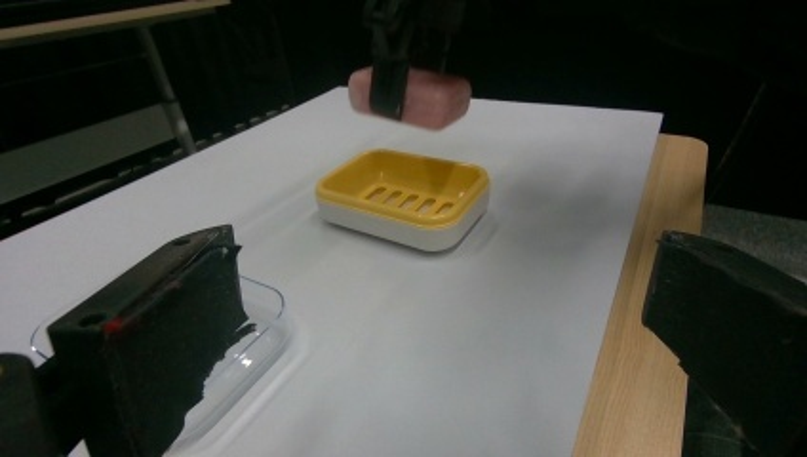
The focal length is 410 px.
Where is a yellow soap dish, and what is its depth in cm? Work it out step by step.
Position in the image: (408, 197)
Edges: (319, 183), (482, 213)
Apparent size = sqrt((482 - 319)**2 + (213 - 183)**2) = 166 px
True size ~ 13.6 cm
Depth = focal length * true size / apparent size = 410 * 13.6 / 166 = 33.6 cm
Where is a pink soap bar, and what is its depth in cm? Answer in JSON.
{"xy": [438, 92], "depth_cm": 26.7}
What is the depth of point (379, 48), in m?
0.246
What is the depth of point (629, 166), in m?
0.401
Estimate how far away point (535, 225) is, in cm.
33.0
